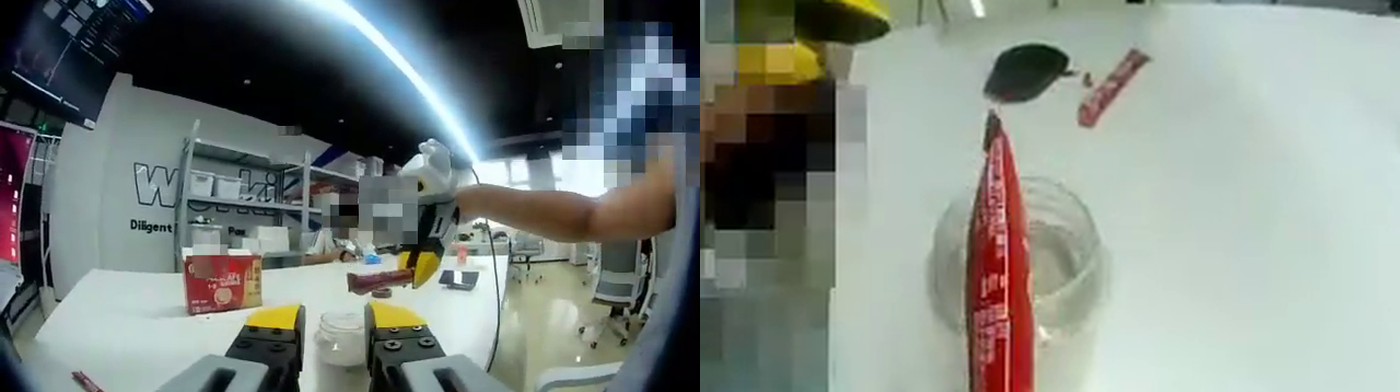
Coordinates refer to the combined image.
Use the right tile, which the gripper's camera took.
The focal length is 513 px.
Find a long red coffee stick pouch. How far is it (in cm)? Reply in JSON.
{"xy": [999, 308], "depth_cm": 12.2}
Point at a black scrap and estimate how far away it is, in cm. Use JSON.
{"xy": [1025, 71], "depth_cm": 51.7}
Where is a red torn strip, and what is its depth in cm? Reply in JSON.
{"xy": [1113, 86], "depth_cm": 52.0}
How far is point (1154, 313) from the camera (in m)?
0.35
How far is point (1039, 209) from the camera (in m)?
0.20
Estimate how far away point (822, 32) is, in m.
0.23
